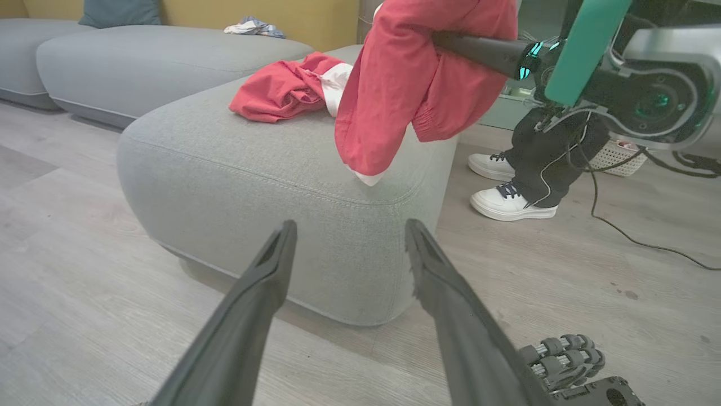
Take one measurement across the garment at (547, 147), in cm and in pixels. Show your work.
Real size ≈ 23.8 cm
Edge pixels: (518, 124), (580, 173)
Size in the image = sqrt((580 - 518)^2 + (173 - 124)^2) = 79 px
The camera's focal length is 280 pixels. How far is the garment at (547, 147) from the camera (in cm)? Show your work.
Distance = focal length * real size / size in the image = 280 * 23.8 / 79 = 84.4 cm
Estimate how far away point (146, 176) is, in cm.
44.2
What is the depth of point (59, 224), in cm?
72.7
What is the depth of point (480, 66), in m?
0.216
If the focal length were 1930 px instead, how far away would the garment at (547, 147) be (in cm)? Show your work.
Distance = focal length * real size / size in the image = 1930 * 23.8 / 79 = 581.4 cm
